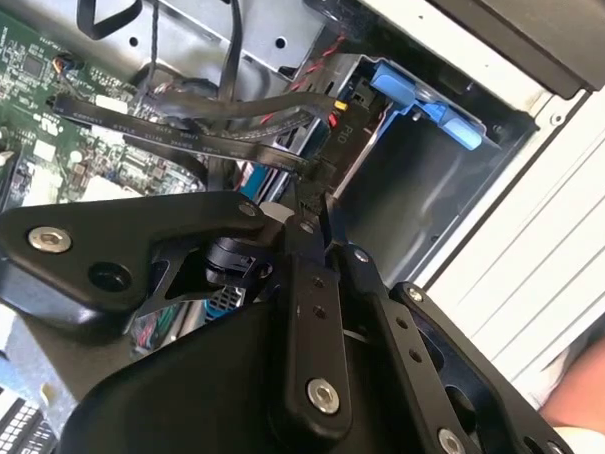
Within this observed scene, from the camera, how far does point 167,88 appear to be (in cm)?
26.2

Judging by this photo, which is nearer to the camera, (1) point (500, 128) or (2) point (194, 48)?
(1) point (500, 128)

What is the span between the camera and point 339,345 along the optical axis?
7.7 cm

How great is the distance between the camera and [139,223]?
0.282 ft

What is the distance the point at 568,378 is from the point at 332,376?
61.8 cm

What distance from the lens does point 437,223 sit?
0.179m

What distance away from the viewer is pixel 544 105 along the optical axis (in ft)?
0.448

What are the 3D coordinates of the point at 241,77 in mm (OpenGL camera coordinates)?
(-43, 106, -278)

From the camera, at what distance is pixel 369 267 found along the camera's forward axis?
0.391 feet

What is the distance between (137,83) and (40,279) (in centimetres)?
24.9

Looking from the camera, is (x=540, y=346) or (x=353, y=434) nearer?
(x=353, y=434)

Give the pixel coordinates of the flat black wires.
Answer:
[177,135]

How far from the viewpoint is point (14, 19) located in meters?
0.248

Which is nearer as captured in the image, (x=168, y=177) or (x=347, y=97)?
(x=347, y=97)

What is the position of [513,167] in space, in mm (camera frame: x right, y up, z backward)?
(79, 22, -148)

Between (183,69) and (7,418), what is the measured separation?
312mm

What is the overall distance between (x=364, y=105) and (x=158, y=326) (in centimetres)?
20.9

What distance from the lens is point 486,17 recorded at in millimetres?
124
